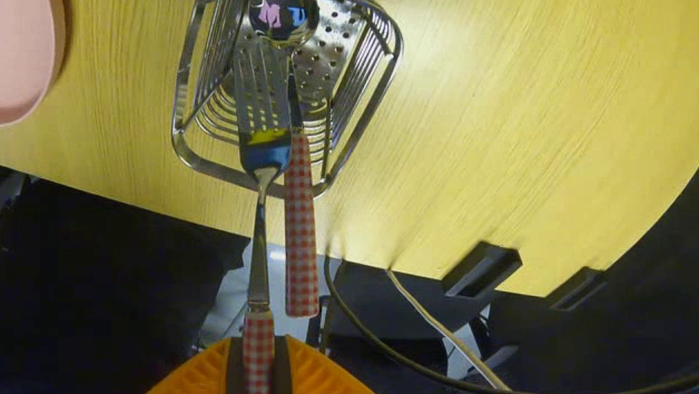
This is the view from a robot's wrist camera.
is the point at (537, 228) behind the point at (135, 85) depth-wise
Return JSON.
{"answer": true}
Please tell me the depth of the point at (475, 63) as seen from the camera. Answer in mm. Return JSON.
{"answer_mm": 215}
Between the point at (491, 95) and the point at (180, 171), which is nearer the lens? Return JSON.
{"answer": "point at (491, 95)"}
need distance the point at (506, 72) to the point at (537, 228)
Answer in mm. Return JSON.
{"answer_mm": 178}
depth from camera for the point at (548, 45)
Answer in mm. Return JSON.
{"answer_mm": 198}
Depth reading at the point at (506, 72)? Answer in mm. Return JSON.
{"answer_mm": 217}
